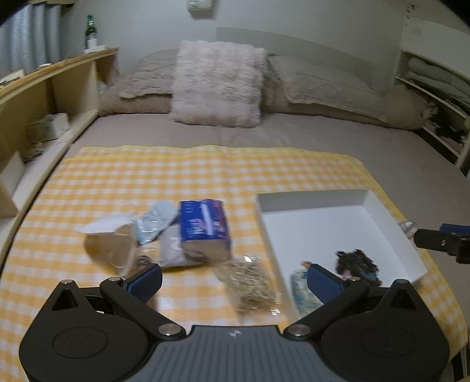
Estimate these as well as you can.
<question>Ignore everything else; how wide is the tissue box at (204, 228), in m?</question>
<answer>That'd be about 0.077 m.</answer>
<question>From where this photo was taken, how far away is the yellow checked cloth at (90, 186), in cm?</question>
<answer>About 45.8 cm from the camera.</answer>
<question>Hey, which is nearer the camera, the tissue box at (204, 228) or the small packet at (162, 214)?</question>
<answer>The tissue box is closest.</answer>
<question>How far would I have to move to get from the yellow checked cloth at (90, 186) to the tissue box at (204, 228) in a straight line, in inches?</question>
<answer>Roughly 13.5 in in a straight line.</answer>
